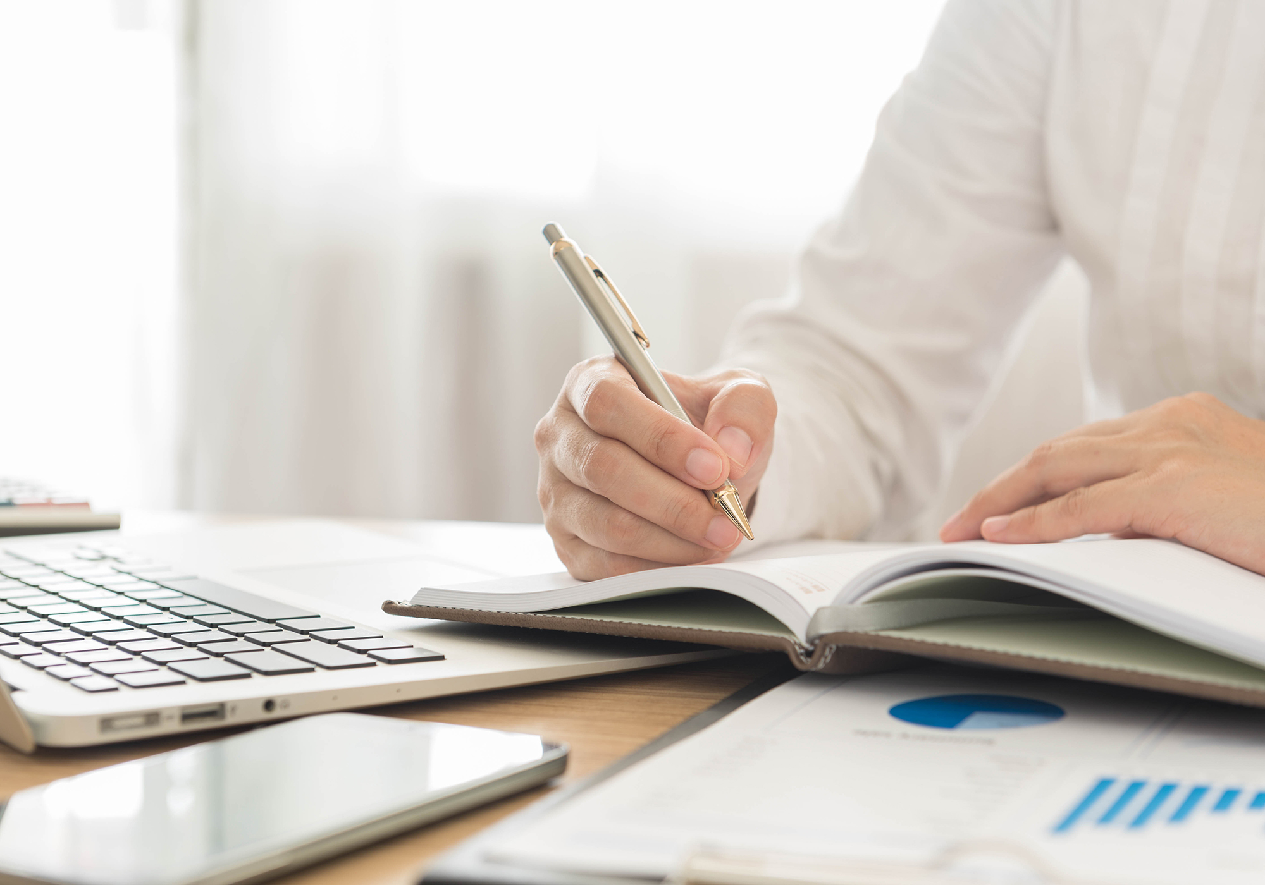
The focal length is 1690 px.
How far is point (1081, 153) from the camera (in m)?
0.741
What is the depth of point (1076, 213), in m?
0.742
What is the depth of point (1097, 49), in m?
0.730
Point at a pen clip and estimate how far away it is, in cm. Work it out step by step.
Location: (620, 299)
Endpoints: (588, 255), (649, 347)
Span in the image = √((649 - 588)² + (347 - 255)²) = 110 px
Physical span ≈ 3.7 cm
Depth = focal length · physical span / span in the image = 1690 · 3.7 / 110 = 56.8 cm
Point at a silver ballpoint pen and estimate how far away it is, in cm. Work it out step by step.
Location: (630, 345)
Endpoints: (551, 224), (754, 537)
Span in the image = √((754 - 551)² + (537 - 224)²) = 373 px
Physical span ≈ 12.4 cm
Depth = focal length · physical span / span in the image = 1690 · 12.4 / 373 = 56.2 cm
